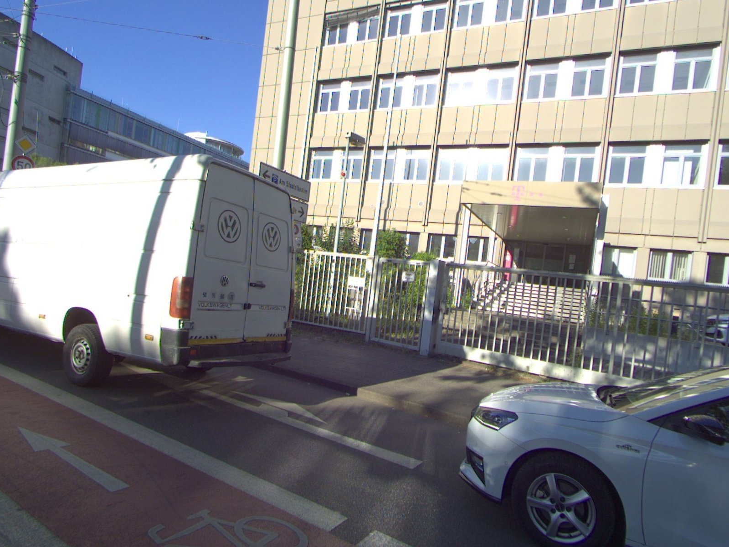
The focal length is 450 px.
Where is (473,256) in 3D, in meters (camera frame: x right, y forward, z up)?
(7.47, 31.03, 1.13)

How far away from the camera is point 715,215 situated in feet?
71.5

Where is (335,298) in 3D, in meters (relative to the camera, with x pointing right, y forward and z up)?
(-0.79, 12.18, -0.67)

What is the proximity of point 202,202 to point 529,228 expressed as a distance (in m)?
18.8

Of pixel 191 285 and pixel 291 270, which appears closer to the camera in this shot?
pixel 191 285

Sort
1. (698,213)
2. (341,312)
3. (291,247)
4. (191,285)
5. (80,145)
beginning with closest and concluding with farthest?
(191,285)
(291,247)
(341,312)
(698,213)
(80,145)

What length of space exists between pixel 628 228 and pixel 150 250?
24422 millimetres

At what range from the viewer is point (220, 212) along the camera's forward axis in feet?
15.8

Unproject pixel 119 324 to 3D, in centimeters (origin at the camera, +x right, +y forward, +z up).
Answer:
(-261, 475, -53)

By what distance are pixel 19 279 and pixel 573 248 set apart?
976 inches

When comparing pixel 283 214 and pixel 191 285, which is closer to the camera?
pixel 191 285

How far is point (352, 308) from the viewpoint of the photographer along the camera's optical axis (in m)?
11.0

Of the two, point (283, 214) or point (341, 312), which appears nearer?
point (283, 214)

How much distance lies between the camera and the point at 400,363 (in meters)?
8.64

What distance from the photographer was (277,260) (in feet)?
18.5

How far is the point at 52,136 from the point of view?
58.4 metres

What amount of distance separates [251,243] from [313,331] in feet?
20.2

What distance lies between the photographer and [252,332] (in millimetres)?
5271

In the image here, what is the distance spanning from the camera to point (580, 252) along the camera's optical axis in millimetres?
24556

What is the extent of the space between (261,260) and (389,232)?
20.7 m

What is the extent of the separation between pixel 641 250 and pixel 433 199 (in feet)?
37.7

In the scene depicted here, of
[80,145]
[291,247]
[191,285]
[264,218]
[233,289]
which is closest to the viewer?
[191,285]

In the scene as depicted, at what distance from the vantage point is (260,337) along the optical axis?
5408mm
